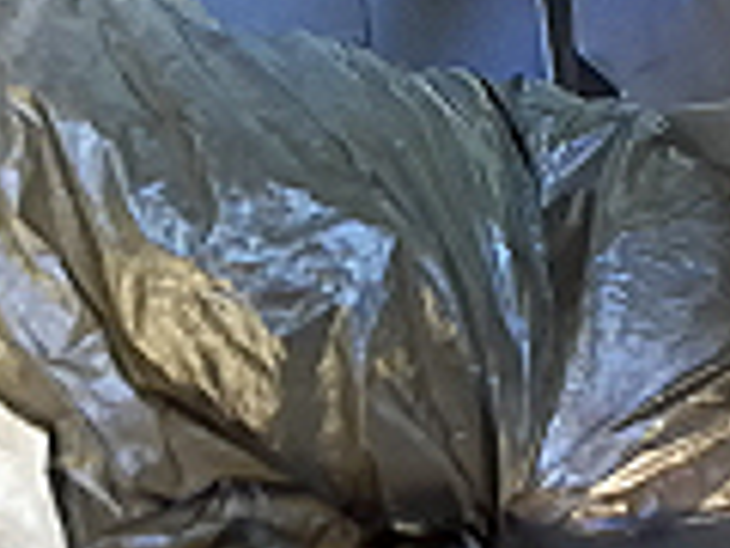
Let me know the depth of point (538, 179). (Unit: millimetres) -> About 139 mm.
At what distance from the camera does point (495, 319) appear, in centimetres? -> About 11 cm.
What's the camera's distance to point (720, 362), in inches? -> About 5 in.
